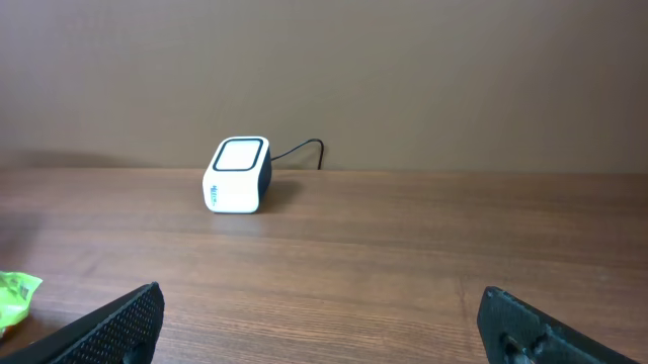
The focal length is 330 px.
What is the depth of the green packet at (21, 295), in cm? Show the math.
Actual size ~ 4.7 cm
Endpoints: (21, 273), (21, 321)
Size in the image = 321 - 273 = 48 px
Depth = focal length * actual size / size in the image = 330 * 4.7 / 48 = 32.3 cm
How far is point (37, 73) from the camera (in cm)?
66.6
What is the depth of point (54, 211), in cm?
55.7
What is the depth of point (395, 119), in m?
0.576
